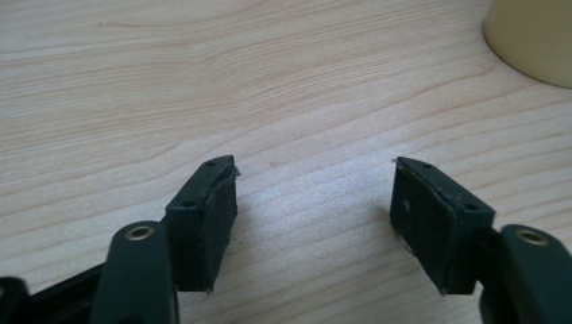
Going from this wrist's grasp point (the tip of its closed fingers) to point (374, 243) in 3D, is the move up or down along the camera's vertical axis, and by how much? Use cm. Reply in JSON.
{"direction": "down", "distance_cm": 2.1}

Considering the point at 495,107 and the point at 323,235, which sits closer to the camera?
the point at 323,235

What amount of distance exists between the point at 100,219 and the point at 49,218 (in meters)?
0.019

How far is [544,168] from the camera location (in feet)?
0.386

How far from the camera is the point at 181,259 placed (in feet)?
0.224

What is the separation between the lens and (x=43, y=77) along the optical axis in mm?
141

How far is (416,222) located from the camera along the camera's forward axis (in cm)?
8.0

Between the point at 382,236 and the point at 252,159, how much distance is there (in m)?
0.057

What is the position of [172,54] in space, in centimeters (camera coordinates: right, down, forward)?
(-5.9, -5.5, 15.0)

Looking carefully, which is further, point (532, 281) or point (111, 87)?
point (111, 87)

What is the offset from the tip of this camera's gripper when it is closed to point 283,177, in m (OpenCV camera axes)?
(-0.010, -0.002, 0.002)

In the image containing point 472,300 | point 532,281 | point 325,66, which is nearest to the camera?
point 532,281

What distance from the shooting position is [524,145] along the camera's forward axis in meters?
0.123

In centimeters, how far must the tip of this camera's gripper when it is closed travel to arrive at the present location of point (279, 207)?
1.6

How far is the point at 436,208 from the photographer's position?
70mm

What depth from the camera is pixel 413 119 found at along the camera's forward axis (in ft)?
0.426

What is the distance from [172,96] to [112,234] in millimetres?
65

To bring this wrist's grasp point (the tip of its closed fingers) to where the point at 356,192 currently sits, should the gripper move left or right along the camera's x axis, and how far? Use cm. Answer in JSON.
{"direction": "right", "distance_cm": 1.7}

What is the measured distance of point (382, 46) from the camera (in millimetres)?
154

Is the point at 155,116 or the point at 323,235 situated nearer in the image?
the point at 323,235

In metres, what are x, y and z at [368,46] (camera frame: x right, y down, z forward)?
(0.044, -0.061, 0.154)

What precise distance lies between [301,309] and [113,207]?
7.7 cm

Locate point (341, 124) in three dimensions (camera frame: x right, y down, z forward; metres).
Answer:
(0.024, -0.016, 0.128)

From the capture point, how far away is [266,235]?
104mm

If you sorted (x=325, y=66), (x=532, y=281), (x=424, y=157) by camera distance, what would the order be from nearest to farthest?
1. (x=532, y=281)
2. (x=424, y=157)
3. (x=325, y=66)

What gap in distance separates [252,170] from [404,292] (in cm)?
6.8

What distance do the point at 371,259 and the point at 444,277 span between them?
0.108ft
